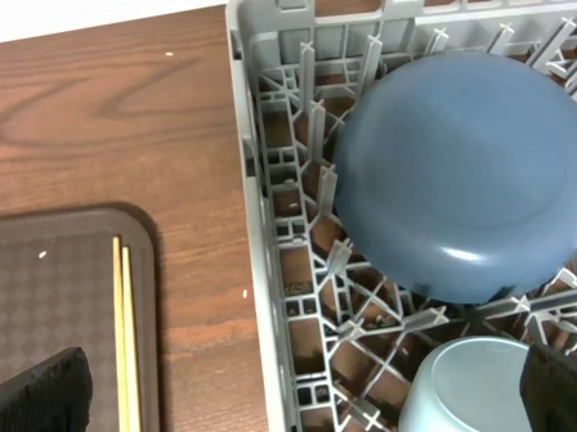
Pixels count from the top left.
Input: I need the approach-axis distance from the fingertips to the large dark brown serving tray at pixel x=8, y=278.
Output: Around 22.8 centimetres
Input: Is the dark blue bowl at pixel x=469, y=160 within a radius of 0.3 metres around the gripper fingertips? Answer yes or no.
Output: Yes
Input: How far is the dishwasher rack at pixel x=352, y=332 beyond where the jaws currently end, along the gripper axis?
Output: Around 19.3 centimetres
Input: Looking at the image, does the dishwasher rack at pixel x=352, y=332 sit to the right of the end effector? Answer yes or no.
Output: Yes
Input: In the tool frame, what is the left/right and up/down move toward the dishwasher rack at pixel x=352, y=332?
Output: Right: 3.2 centimetres, down: 13.8 centimetres
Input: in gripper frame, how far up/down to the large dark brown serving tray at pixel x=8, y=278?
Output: Down: 11.2 centimetres
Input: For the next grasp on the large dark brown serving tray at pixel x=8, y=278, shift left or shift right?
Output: Left
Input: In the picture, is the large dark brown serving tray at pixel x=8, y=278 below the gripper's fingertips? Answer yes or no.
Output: No
